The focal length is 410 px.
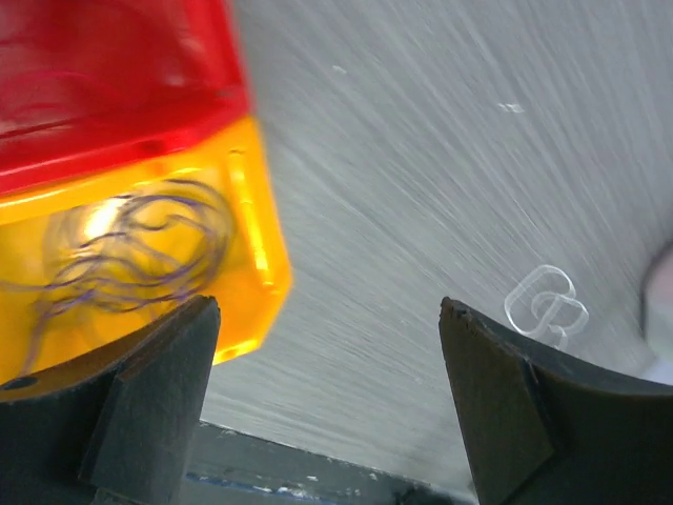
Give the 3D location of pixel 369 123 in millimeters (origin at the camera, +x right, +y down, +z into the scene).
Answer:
(23, -93, 293)

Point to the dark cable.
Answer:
(137, 248)

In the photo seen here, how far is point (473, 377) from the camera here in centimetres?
11.3

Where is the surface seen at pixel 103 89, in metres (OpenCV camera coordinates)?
(-0.122, -0.086, 0.213)

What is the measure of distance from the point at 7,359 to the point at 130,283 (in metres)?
0.075

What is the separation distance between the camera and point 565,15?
1.058ft

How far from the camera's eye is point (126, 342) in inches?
3.86

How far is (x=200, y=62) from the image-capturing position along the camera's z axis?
0.213 meters

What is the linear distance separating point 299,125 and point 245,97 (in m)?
0.061

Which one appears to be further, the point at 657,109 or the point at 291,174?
the point at 657,109

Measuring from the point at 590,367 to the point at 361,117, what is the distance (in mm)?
238

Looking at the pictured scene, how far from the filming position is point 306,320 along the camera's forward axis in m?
0.350

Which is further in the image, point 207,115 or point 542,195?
point 542,195

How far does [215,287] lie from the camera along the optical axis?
27.6cm

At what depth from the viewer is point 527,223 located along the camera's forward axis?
1.364 feet

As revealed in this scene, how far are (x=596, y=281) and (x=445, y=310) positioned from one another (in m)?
0.485

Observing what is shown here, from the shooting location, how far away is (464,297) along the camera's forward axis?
1.398 ft

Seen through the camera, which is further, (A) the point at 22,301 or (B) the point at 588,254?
(B) the point at 588,254
